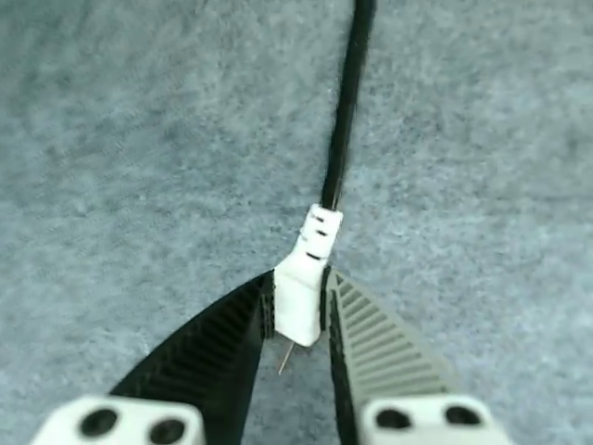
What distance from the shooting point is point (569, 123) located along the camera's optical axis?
0.098 metres

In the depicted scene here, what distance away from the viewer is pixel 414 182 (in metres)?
0.107

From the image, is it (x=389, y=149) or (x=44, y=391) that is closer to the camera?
(x=389, y=149)

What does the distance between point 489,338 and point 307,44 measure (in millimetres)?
95

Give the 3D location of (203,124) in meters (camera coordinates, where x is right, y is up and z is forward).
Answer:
(-0.022, 0.024, 0.110)

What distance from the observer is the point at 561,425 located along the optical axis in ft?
0.428

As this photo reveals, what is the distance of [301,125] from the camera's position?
0.354 ft

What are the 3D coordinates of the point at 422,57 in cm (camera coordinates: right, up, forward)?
(3.0, 3.7, 9.7)

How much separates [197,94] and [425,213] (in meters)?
0.066

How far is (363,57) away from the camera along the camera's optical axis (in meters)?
0.097

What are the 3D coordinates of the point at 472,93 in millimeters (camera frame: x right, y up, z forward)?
(43, 29, 99)

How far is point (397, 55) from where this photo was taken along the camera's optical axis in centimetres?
9.7

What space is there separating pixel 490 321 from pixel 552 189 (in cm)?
4.0

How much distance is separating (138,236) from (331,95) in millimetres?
67

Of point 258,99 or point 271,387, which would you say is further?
point 271,387

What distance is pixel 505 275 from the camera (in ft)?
0.374

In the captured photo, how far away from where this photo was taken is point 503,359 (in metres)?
0.123

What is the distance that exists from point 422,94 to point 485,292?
0.057 metres

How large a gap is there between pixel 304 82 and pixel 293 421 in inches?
4.07

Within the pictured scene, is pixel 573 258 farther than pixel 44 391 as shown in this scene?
No

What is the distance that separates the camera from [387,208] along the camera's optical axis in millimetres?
110
